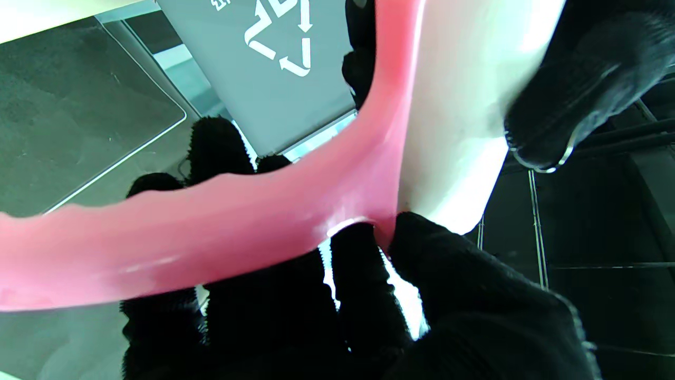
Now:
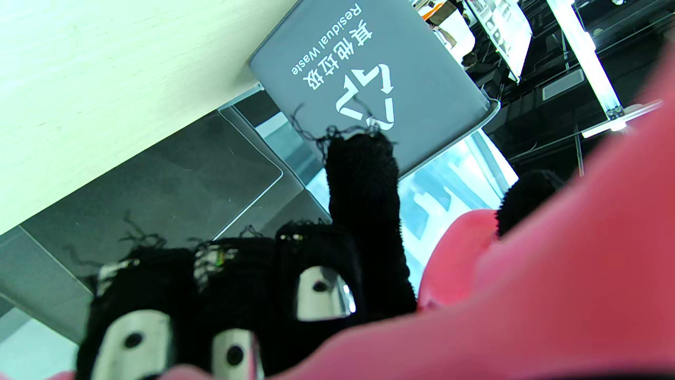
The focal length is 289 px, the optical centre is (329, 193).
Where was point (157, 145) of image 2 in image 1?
[1, 54]
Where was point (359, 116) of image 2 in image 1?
[272, 54]
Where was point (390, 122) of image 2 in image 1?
[306, 68]
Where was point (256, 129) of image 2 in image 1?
[154, 56]
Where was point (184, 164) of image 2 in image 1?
[43, 86]
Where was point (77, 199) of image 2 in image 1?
out of view
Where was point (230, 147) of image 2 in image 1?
[115, 73]
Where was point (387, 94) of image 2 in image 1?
[305, 33]
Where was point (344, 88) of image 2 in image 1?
[255, 15]
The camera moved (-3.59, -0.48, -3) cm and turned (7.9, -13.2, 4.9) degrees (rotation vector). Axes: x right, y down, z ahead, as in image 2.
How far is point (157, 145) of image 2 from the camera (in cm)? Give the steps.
Match in image 1: (1, 54)
Lens distortion: too large to triangulate
Depth: about 44.8 cm
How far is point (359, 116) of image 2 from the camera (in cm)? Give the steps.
Match in image 1: (272, 54)
Lens distortion: small
Corrected for the turn = (272, 54) rotated by (-7.9, 13.2, -4.9) degrees = (331, 105)
Disparity in x = 331 - 359 = -28 px
Pixels from centre = 331 - 329 = 2 px
Depth = (focal length * move right - pixels from centre * move ahead) / disparity = (289 * (-3.59) - 2 * (-3)) / (-28) = (-1037.51 - (-6)) / (-28) = -1031.51 / (-28) = 36.8 cm
